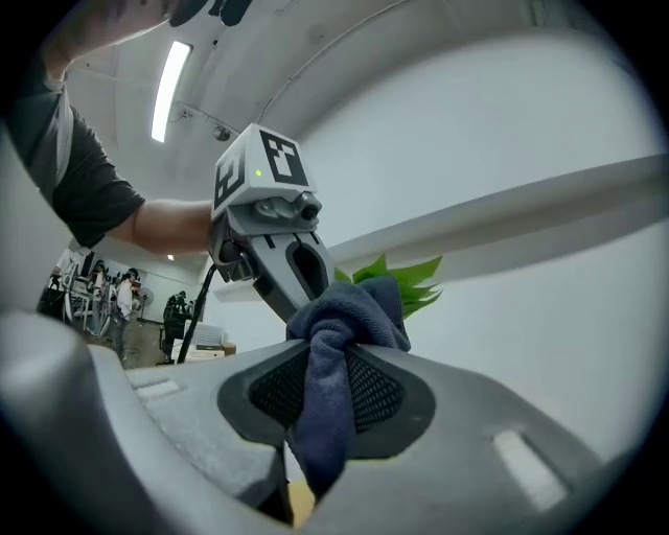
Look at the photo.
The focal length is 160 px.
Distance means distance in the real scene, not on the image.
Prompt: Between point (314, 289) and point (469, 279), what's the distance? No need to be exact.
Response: approximately 48 centimeters

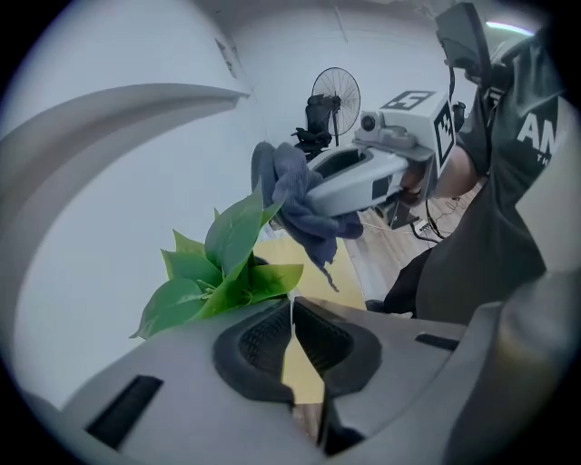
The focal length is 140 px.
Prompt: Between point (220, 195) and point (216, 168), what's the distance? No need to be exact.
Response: approximately 19 centimeters

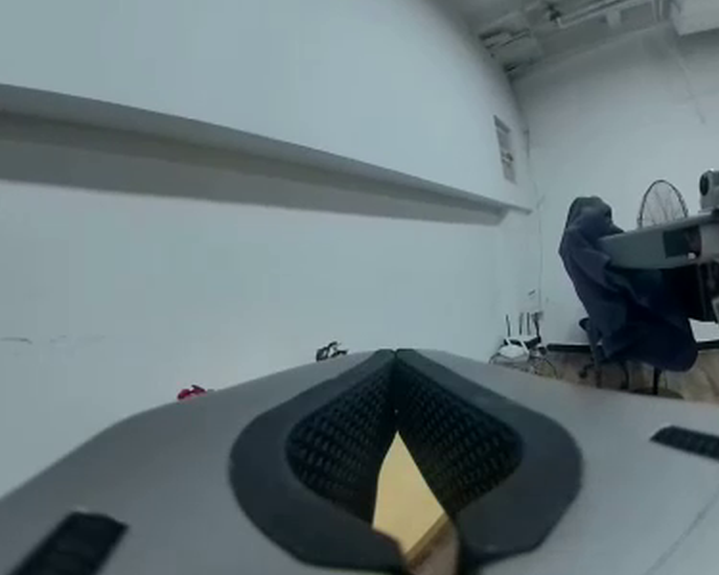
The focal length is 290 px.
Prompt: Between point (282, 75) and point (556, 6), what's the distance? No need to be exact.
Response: approximately 227 centimeters

